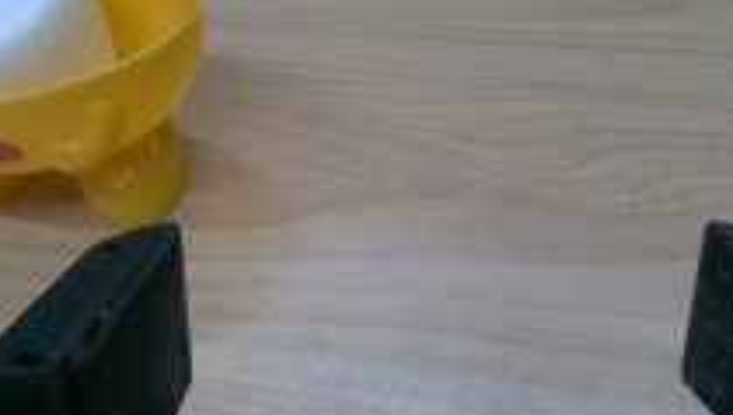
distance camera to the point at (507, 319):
18.2 centimeters
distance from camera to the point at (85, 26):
20.0 centimeters
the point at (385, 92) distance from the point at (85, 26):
9.1 centimeters
